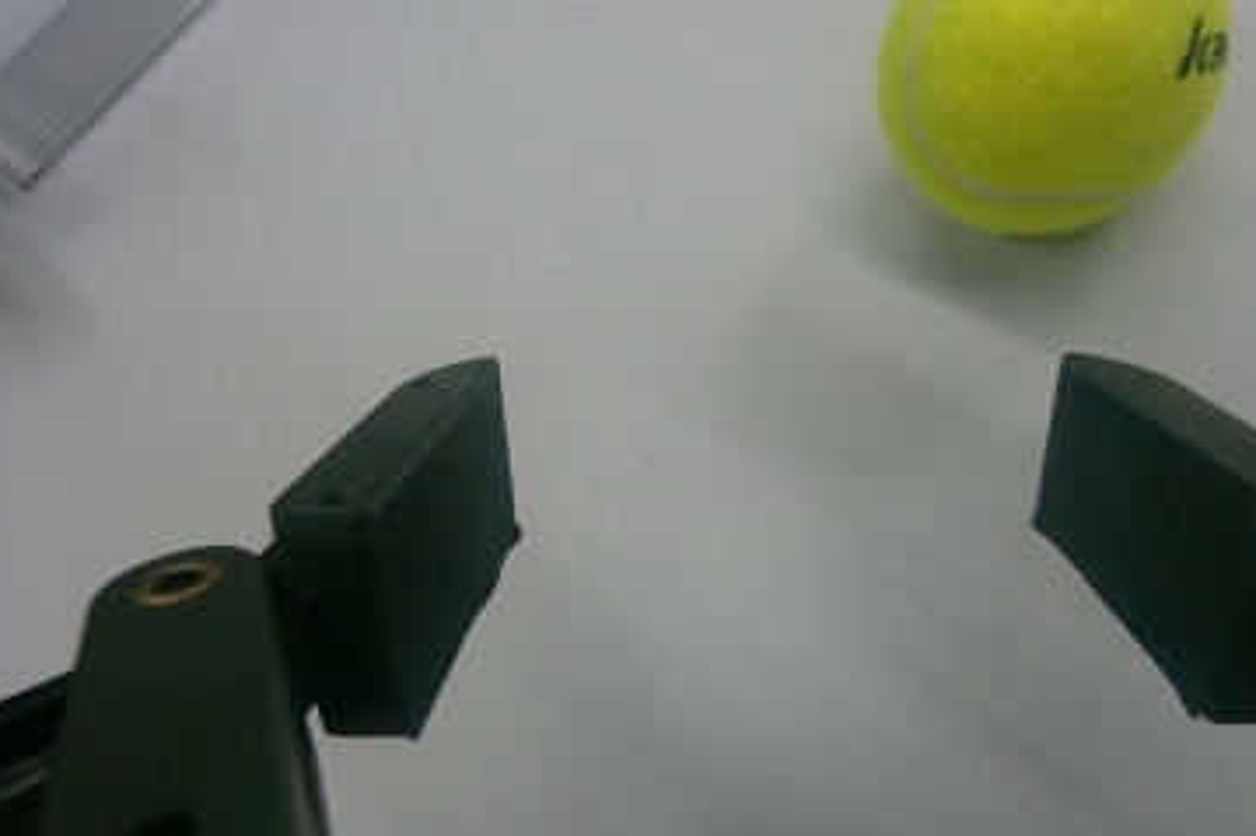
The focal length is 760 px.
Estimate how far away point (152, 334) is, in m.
0.259
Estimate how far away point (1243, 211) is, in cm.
16.7
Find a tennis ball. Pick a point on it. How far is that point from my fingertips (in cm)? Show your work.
Where the fingertips would meet: pixel (783, 463), depth ≈ 11.2 cm
Tennis ball: pixel (1047, 96), depth ≈ 13.2 cm
Ahead = object depth - fingertip depth = 13.2 - 11.2 = 2.0 cm
Right of the fingertips ≈ 4.8 cm
Down from the fingertips ≈ -6.3 cm
Distance = √(ahead² + right² + down²) = √(2.0² + 4.8² + (-6.3)²) = 8.2 cm
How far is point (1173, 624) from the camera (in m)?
0.080
